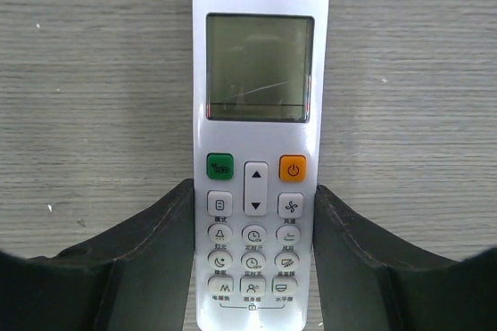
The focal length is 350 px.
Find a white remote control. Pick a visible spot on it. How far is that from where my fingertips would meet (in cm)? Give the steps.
Where the fingertips would meet: pixel (254, 192), depth ≈ 14.9 cm
White remote control: pixel (258, 15), depth ≈ 11.5 cm
Forward = object depth − fingertip depth = 11.5 − 14.9 = -3.4 cm
Right of the fingertips ≈ 0.2 cm
Down from the fingertips ≈ -6.2 cm
Total distance = √(forward² + right² + down²) = √((-3.4)² + 0.2² + (-6.2)²) = 7.1 cm
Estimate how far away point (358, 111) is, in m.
0.155
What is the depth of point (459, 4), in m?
0.147
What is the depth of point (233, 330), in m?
0.140
